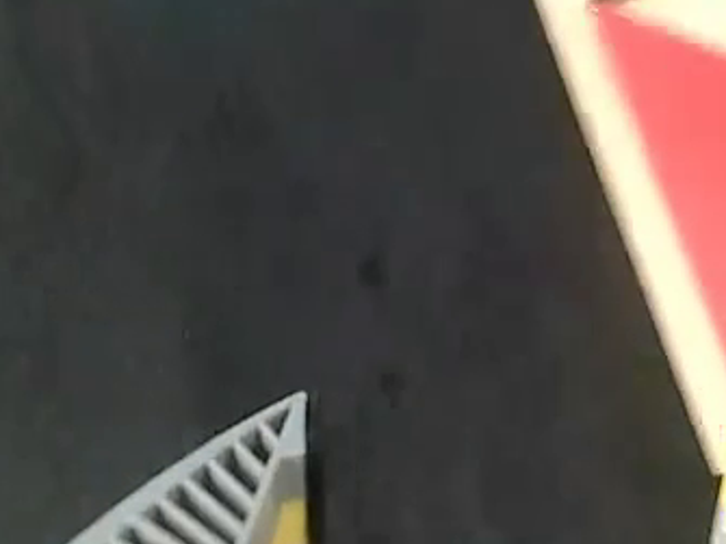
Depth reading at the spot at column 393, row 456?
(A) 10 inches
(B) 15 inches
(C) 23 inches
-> A
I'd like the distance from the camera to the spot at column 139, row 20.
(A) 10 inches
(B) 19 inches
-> A
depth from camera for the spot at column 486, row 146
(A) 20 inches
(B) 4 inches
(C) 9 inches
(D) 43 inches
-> C
